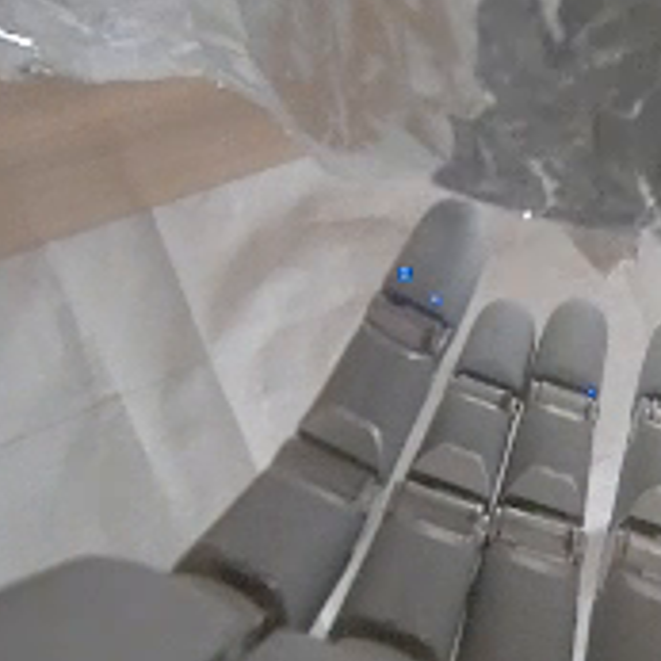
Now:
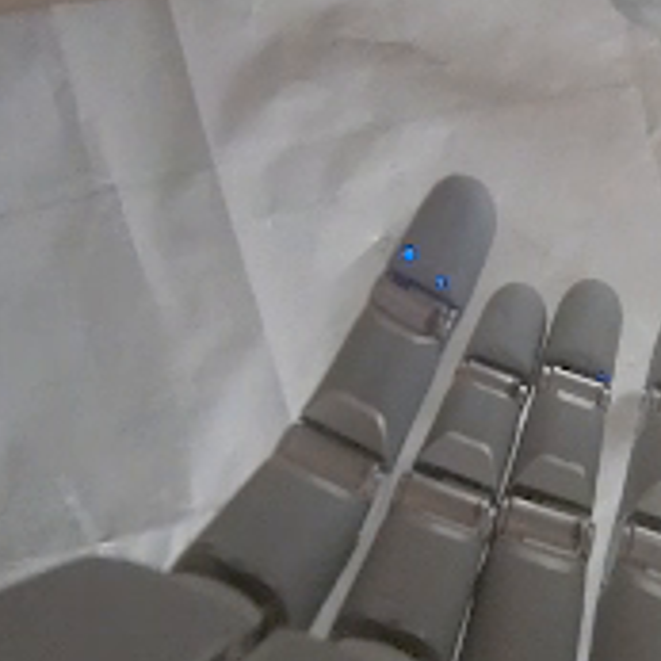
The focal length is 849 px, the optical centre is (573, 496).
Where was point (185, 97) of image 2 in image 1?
[177, 302]
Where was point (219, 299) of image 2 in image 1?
[227, 483]
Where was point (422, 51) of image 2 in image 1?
[393, 222]
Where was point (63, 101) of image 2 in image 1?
[65, 325]
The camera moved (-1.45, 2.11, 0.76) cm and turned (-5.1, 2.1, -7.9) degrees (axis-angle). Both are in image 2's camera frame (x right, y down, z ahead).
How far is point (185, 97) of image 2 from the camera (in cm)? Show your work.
Match in image 1: (177, 302)
Lens distortion: small, but non-square pixels can throw off triangulation
Depth by eye ~ 43.2 cm
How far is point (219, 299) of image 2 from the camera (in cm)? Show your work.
Match in image 1: (227, 483)
Lens distortion: small, but non-square pixels can throw off triangulation
Depth by eye ~ 45.3 cm
